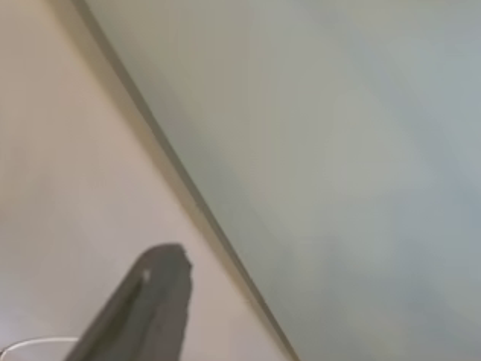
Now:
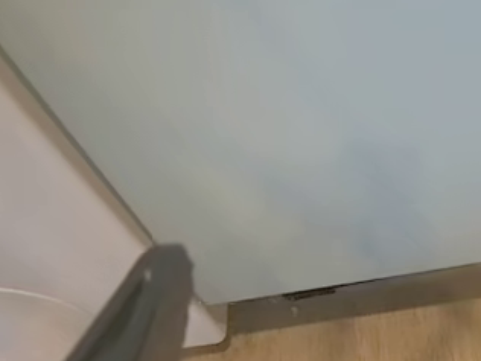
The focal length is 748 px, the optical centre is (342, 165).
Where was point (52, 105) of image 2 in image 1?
[191, 171]
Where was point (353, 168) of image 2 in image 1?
out of view
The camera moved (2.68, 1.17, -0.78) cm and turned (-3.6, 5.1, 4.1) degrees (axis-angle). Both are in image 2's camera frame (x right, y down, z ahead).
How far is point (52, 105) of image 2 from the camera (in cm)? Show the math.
Match in image 1: (191, 171)
Lens distortion: small
Without the rotation = (191, 171) rotated by (3.6, -5.1, -4.1) degrees = (119, 137)
Disparity in x = 119 - 52 = 67 px
Pixels from centre = 119 - 342 = -223 px
Depth = (focal length * move right - pixels from centre * move ahead) / disparity = (748 * 2.68 - (-223) * (-0.78)) / 67 = (2004.64 - 173.94) / 67 = 1830.7 / 67 = 27.3 cm
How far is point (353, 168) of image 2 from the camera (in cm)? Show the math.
Match in image 1: out of view, so can't triangulate
Depth by eye: about 31.6 cm
